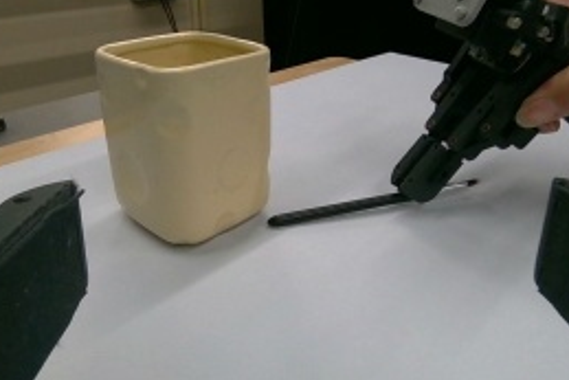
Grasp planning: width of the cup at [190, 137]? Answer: 9.7 centimeters
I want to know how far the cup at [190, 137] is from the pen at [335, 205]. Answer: 11.8 centimeters
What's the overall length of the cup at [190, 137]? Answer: 13.8 centimeters
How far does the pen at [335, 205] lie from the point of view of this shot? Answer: 31.7 centimeters
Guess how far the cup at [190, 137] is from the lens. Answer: 24.8 centimeters
